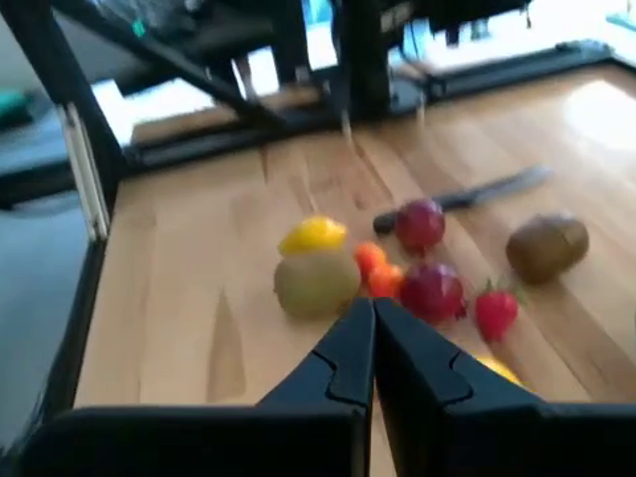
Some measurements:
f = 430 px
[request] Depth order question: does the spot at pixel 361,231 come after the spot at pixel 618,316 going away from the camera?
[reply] yep
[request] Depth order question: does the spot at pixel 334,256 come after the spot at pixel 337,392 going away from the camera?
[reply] yep
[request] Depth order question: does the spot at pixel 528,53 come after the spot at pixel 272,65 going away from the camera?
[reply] nope
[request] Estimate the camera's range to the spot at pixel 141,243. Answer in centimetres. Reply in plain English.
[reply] 47.1 cm.
